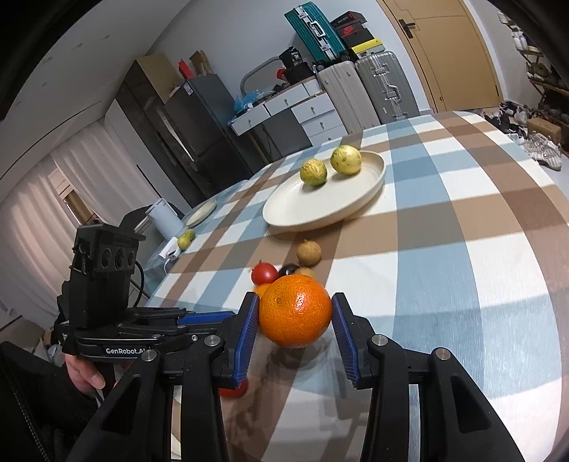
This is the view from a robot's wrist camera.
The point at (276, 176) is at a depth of 55.3cm.
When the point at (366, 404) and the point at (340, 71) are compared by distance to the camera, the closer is the point at (366, 404).
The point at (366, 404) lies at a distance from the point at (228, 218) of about 46.8cm.
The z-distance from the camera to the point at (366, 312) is 15.6cm.
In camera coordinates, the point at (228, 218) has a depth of 49.4cm.
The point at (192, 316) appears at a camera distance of 16.6cm.
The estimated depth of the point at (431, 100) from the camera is 146.5cm.
